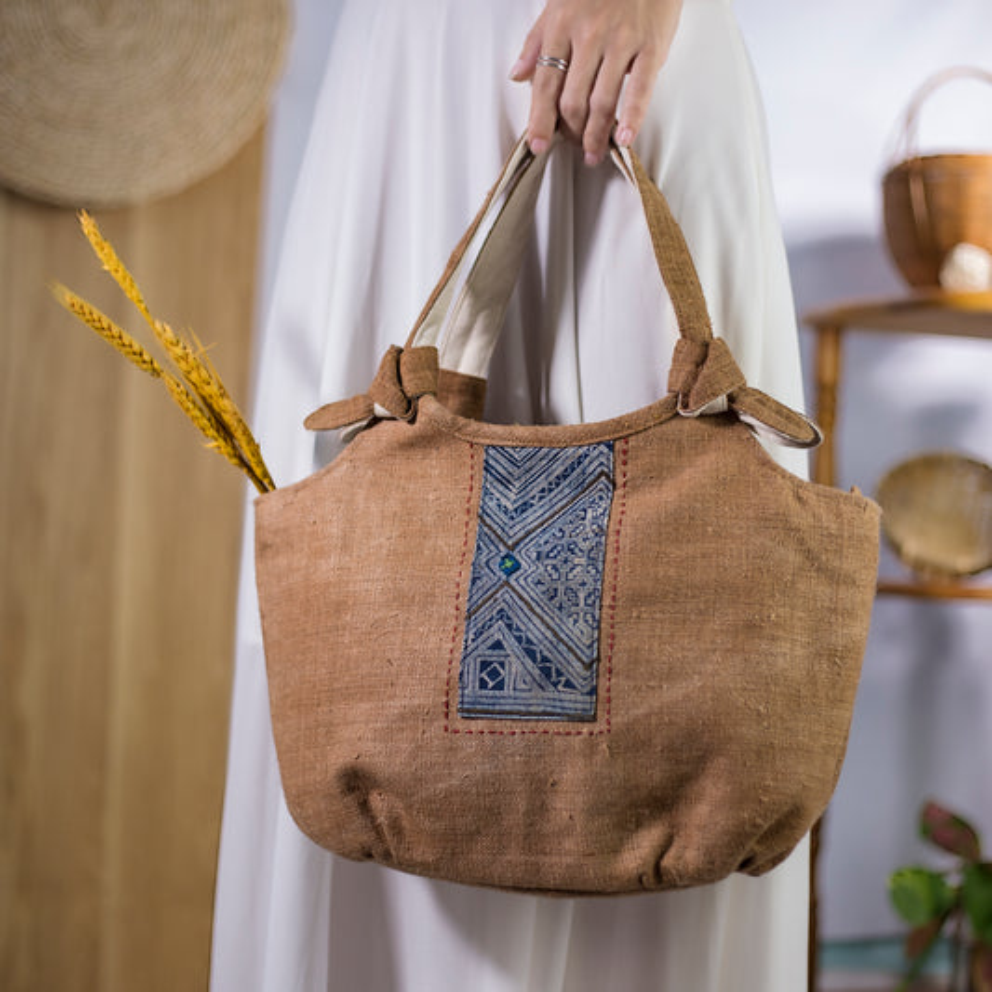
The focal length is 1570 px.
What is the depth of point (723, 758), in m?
1.004
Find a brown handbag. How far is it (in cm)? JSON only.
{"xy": [559, 611], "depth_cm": 103.1}
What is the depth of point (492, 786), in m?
1.018
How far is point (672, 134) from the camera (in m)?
1.142
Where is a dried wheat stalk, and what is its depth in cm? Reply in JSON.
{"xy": [183, 358], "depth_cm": 109.4}
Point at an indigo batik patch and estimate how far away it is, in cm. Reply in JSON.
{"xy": [536, 583], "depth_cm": 103.7}
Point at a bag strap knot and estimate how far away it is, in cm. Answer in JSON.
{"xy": [732, 391], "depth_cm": 104.3}
